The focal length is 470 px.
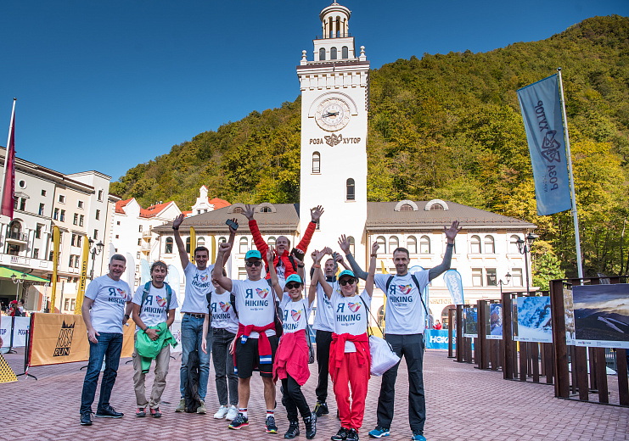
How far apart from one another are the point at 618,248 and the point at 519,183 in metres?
11.1

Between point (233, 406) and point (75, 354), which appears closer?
point (233, 406)

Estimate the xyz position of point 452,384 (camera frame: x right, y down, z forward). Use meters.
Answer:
(3.38, 4.01, 11.42)

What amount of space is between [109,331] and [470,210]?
3758cm

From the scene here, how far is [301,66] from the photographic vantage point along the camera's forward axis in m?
39.8

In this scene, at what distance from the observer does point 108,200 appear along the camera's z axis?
2307 inches

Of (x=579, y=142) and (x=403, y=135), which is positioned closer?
(x=579, y=142)

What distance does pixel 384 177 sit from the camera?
54.6 metres

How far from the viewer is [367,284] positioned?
6152 millimetres

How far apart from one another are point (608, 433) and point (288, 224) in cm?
3454

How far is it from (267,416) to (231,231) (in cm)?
245

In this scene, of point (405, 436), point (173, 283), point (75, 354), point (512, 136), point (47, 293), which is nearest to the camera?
point (405, 436)

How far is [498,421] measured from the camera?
6934 millimetres

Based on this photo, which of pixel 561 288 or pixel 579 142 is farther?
pixel 579 142

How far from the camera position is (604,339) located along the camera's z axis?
333 inches

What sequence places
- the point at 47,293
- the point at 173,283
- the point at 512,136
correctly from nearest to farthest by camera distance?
the point at 173,283 → the point at 47,293 → the point at 512,136

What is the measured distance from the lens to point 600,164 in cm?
4744

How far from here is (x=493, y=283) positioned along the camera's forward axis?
3672 centimetres

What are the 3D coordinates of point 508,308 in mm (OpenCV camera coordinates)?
(5267, 2380, 12664)

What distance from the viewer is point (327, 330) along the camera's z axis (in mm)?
6883

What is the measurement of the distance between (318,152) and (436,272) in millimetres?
34184

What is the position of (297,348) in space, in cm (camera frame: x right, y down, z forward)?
(-20, 154, 561)

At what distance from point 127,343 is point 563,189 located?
14.9 m
